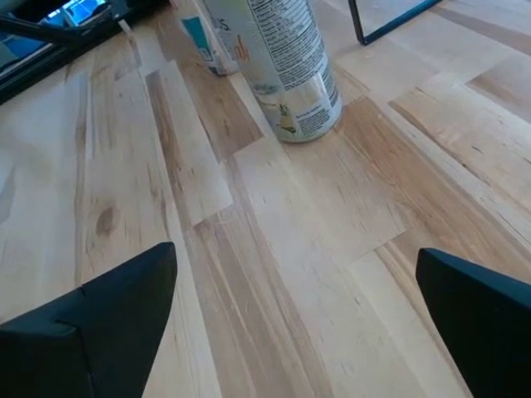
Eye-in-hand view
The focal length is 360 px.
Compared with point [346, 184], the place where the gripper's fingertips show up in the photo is lower.
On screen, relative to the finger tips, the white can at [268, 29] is higher.
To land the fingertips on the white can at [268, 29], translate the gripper 1 cm left, 7 cm up and 13 cm forward.
